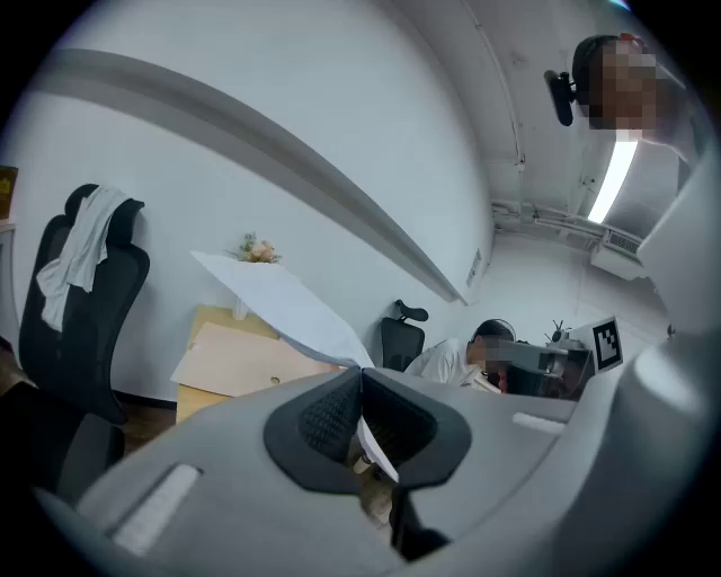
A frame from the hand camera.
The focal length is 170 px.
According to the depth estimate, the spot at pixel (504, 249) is 3.01 m from the camera.
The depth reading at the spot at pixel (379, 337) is 1.54 m.
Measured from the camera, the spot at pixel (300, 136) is 0.50 m away.
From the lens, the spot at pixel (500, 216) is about 2.63 m away.
